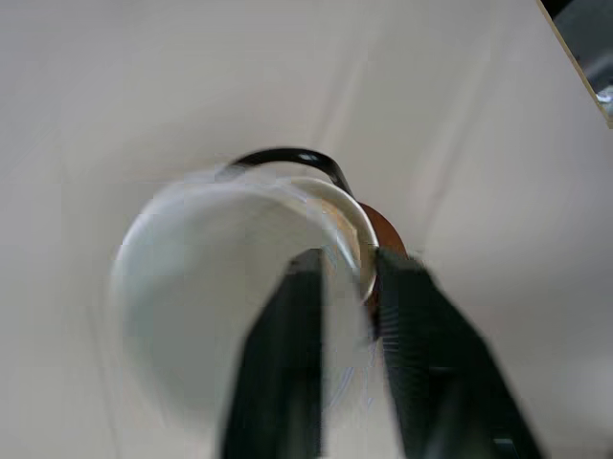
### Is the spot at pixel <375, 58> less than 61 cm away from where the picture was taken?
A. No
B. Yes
B

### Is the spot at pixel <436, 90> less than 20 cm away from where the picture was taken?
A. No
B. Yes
A

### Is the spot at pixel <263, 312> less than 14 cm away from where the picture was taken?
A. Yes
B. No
A

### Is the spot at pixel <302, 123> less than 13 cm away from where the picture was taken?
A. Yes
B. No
B

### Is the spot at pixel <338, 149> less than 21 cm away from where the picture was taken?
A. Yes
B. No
B

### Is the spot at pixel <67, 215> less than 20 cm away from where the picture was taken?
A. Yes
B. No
B

